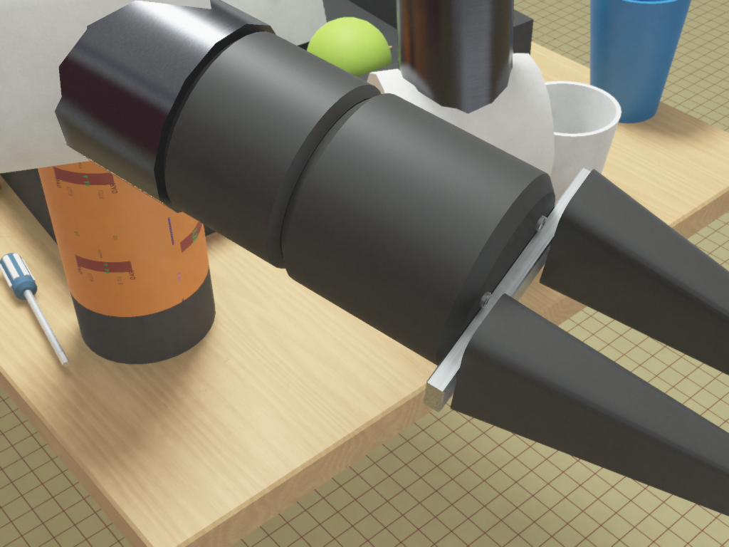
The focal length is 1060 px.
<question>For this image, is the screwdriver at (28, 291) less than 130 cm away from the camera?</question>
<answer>yes</answer>
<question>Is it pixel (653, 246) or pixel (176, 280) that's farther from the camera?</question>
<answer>pixel (176, 280)</answer>
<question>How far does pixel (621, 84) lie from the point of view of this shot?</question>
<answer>84.1 cm</answer>
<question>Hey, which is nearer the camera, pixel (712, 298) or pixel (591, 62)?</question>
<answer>pixel (712, 298)</answer>
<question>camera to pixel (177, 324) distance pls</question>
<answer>65.2 cm</answer>
